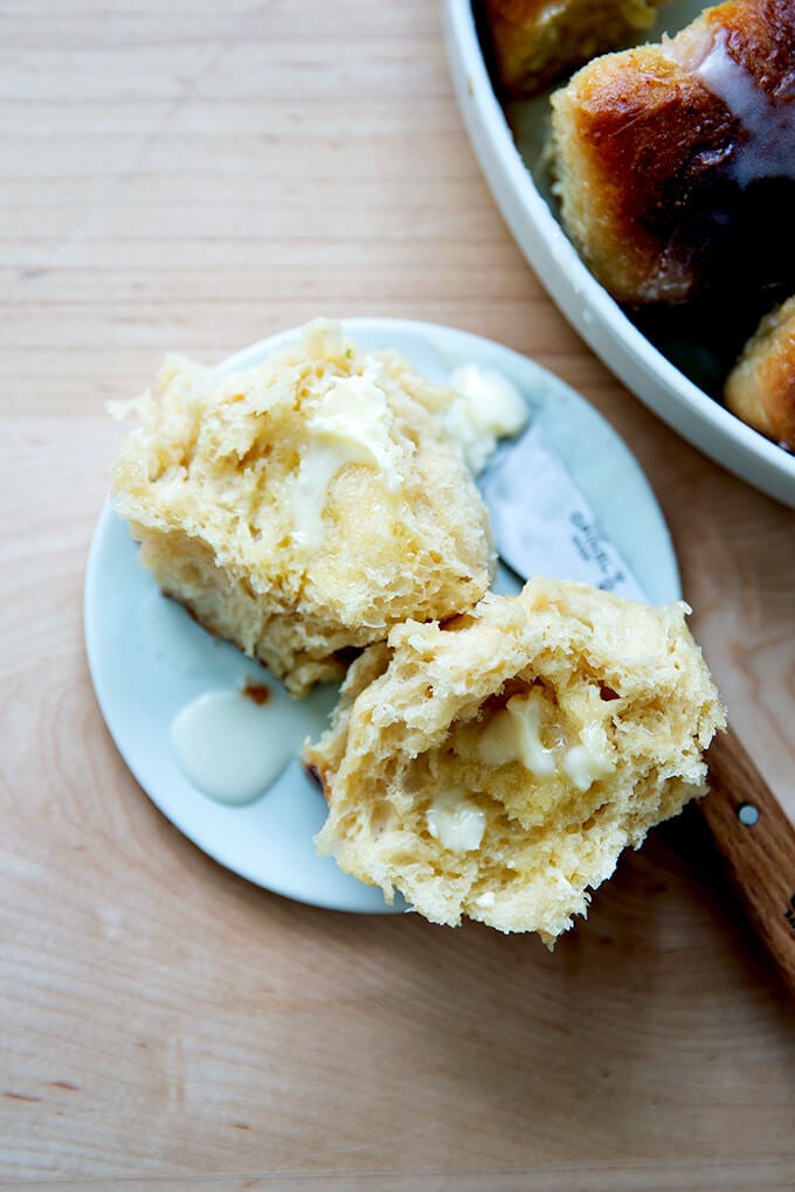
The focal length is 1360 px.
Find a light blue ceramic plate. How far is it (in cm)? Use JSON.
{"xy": [194, 662], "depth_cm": 37.6}
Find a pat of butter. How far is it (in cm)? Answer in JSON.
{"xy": [343, 445], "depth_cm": 32.9}
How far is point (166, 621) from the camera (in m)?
0.375
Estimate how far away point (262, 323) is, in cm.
38.8
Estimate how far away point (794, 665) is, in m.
0.380
